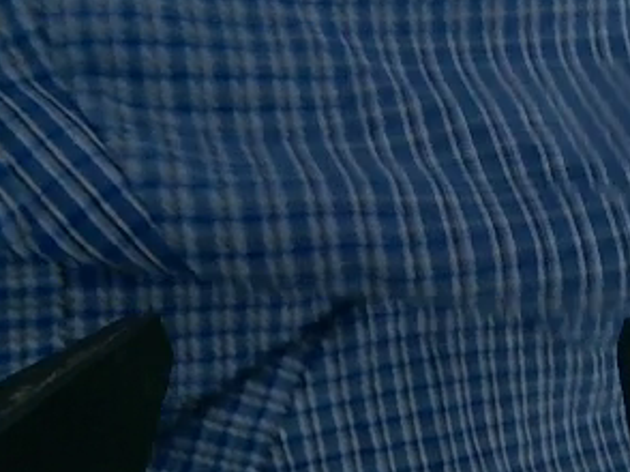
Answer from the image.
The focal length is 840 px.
<question>Work out how far the point at (x=279, y=277) is from the checked cloth located at (x=440, y=273). Answer in centimeters. Digits only.</question>
<answer>3.8</answer>
<question>Give the 3D distance separating the point at (x=48, y=428) and the point at (x=82, y=207). Answer in centimeters. Digits only.</question>
<answer>8.5</answer>
<question>What's the as-the-crow-flies distance from the point at (x=309, y=18) to the point at (x=605, y=140)? Answer in centimeters. Digits only.</question>
<answer>8.4</answer>
